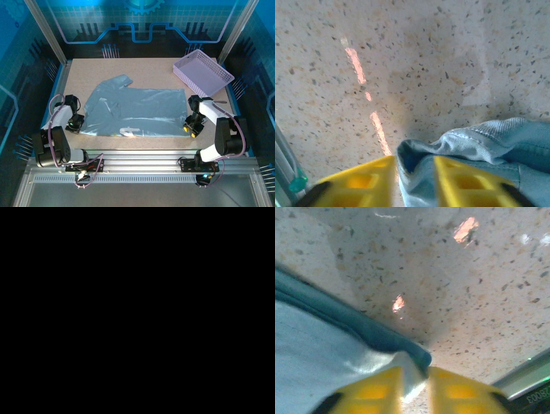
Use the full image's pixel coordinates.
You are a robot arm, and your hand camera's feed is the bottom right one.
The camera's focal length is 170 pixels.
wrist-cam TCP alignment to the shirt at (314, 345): left by 53 millimetres and up by 18 millimetres
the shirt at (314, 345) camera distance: 88 millimetres
